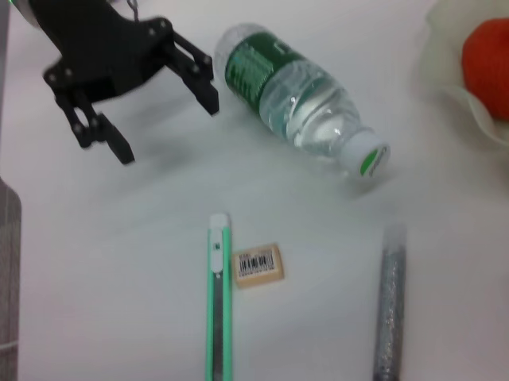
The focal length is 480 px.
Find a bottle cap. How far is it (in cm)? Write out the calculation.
Pixel: (364, 155)
Opposite edges: (348, 171), (380, 139)
Size in the image = √((380 - 348)² + (171 - 139)²) = 45 px
Real size ≈ 2.9 cm
Depth = focal length · real size / size in the image = 480 · 2.9 / 45 = 30.9 cm
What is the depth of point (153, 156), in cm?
41.6
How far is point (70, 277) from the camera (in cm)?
35.7
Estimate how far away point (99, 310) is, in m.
0.334
